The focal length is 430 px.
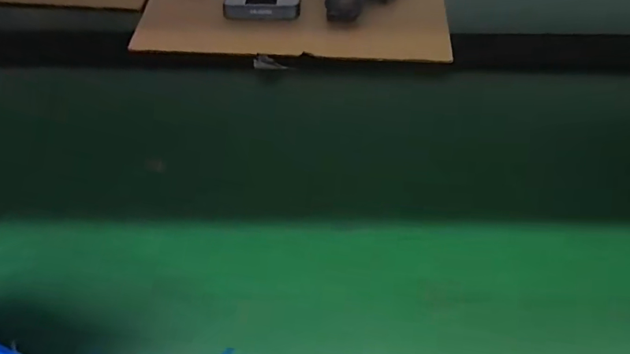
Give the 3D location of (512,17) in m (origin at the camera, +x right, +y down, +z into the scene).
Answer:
(0.453, -0.364, 0.987)

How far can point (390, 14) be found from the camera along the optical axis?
17.08 inches

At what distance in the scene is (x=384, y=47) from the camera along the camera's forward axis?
0.410 meters

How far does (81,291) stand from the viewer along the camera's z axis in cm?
29.4

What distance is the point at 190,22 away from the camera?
42.8 centimetres

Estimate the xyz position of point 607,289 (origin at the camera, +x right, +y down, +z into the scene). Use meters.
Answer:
(0.212, 0.081, 0.304)

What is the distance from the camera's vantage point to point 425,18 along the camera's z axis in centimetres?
42.6

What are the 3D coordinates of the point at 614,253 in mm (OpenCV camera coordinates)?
(222, 57, 311)

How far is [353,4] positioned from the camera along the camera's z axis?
43.1 centimetres

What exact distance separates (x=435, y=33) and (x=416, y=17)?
0.030 meters

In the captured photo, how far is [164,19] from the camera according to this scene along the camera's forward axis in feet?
1.412

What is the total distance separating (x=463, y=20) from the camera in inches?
40.56

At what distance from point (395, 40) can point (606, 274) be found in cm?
26.6

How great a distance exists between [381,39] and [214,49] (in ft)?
0.522

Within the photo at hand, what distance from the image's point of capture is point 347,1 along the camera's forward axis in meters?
0.433
